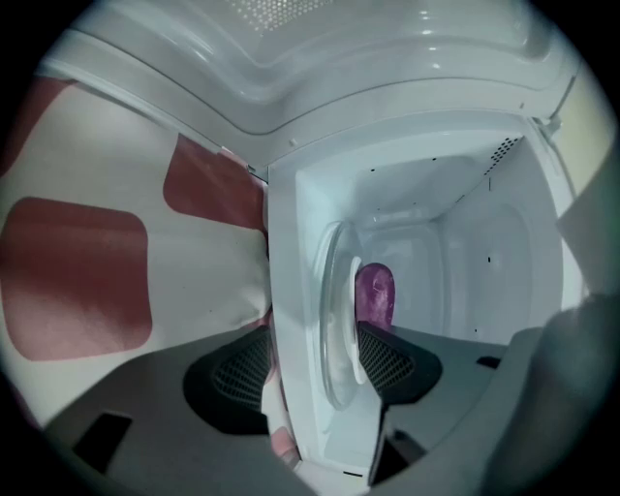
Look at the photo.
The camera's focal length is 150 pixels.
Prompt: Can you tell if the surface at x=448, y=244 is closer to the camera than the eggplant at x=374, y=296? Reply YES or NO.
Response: NO.

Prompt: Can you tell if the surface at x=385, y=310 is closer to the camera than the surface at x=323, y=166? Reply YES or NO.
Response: NO.

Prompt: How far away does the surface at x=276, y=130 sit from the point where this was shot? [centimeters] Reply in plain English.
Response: The z-distance from the camera to the surface at x=276, y=130 is 7.3 cm.

